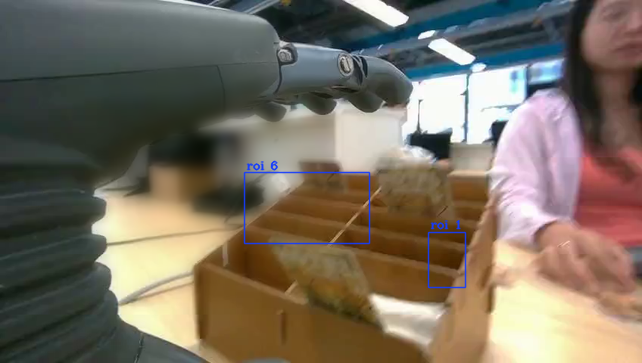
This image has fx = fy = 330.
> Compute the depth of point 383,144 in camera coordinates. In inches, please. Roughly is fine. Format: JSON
{"answer_in": 26}
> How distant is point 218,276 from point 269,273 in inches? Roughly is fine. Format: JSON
{"answer_in": 2}
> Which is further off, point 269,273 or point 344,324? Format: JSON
{"answer": "point 269,273"}
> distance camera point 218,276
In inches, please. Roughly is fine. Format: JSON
{"answer_in": 10}
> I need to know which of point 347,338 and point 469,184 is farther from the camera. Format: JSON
{"answer": "point 469,184"}
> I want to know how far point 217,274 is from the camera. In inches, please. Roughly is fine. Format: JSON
{"answer_in": 10}
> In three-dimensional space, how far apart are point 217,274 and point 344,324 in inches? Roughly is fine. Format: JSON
{"answer_in": 4}
